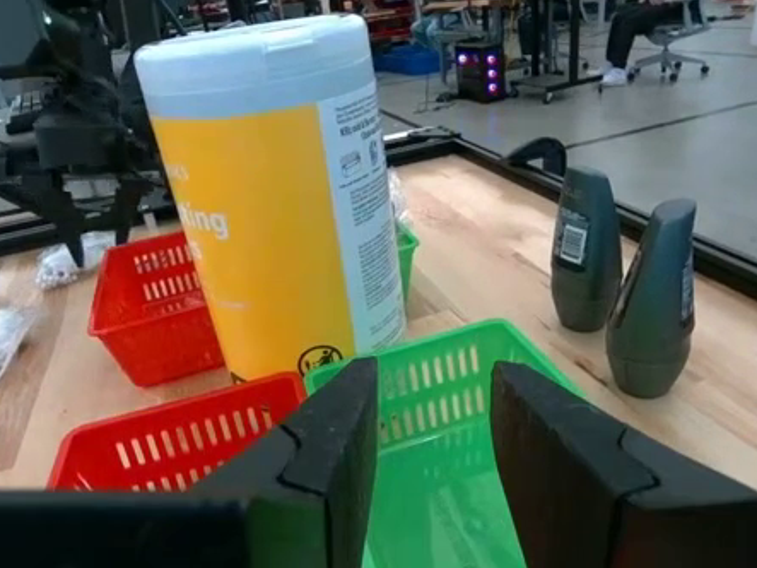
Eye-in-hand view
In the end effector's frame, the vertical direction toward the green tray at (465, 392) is down.
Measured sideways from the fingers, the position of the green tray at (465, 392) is 3.5 cm to the right.
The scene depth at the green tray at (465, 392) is 30.5 cm.
